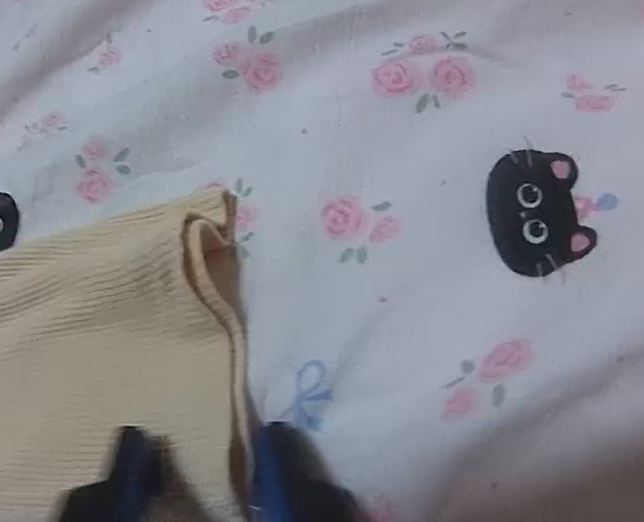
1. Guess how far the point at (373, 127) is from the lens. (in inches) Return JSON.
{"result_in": 5.8}
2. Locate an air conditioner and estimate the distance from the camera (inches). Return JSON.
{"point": null, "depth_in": null}
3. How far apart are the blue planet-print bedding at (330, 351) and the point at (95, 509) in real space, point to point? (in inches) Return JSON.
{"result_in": null}
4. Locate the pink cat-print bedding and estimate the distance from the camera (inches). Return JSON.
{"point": [484, 75], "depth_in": 5.8}
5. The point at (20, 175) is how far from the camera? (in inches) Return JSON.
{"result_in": 6.9}
